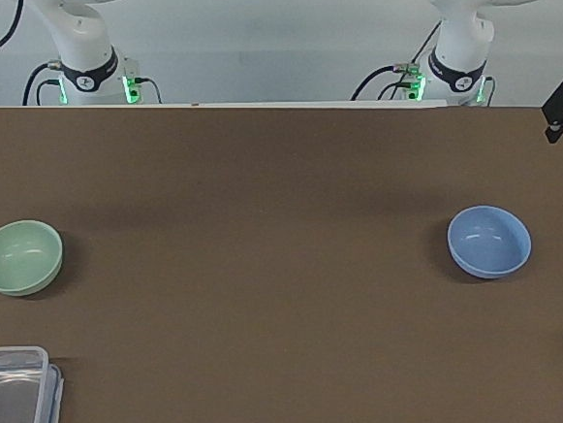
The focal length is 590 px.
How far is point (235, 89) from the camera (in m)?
2.032
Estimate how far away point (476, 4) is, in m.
1.148
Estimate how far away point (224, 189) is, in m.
1.120
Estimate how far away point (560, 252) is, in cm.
105.0
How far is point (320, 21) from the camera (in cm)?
181.8
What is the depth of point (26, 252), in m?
1.018
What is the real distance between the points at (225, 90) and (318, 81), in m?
0.318
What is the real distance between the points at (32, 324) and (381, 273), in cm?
58.0
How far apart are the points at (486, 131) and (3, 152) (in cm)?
96.7
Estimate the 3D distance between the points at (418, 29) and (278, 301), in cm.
120.6
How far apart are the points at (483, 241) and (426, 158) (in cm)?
21.3
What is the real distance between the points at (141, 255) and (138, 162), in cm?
21.6
